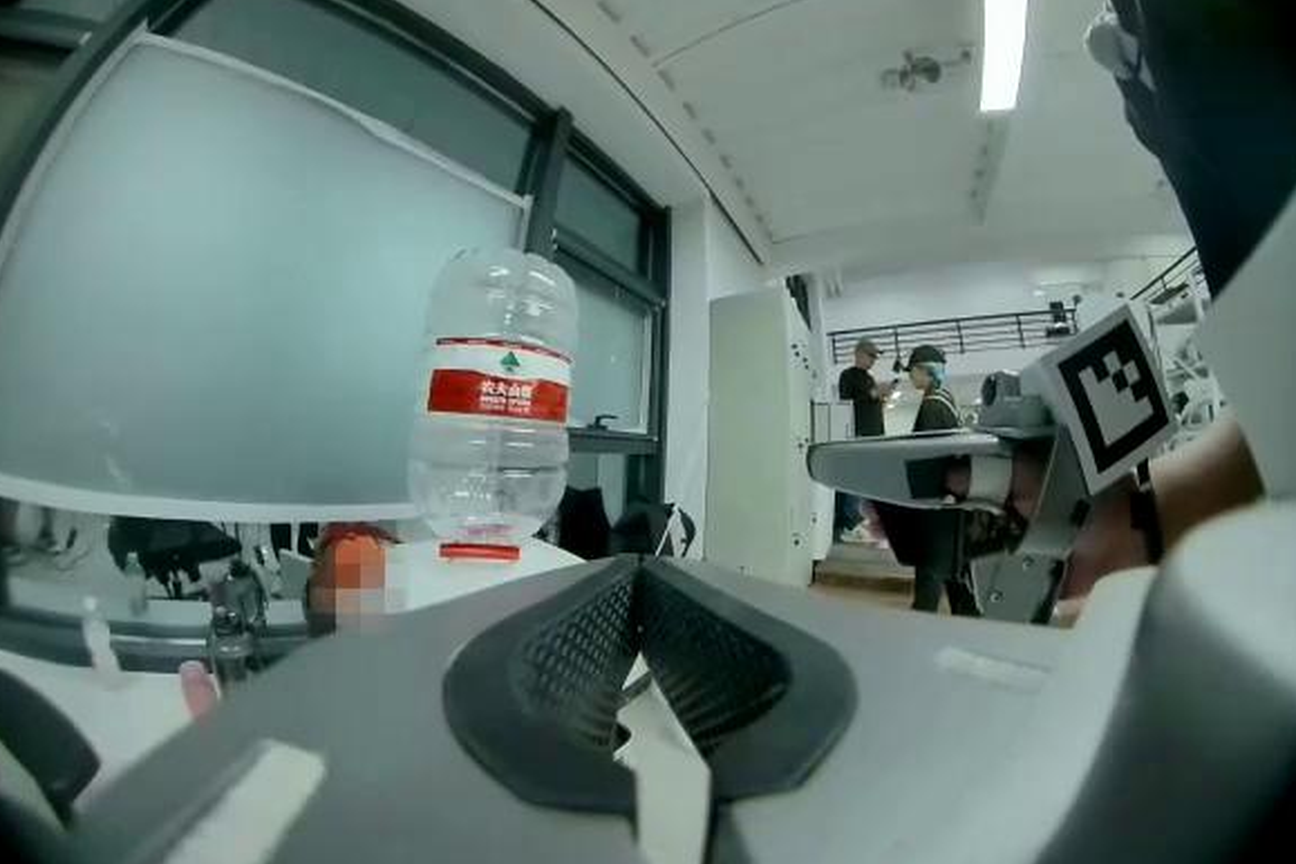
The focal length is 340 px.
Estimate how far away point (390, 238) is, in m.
0.845
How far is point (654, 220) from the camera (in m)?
2.035
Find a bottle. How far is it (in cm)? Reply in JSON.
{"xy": [502, 323], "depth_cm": 41.7}
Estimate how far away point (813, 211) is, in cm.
225.5
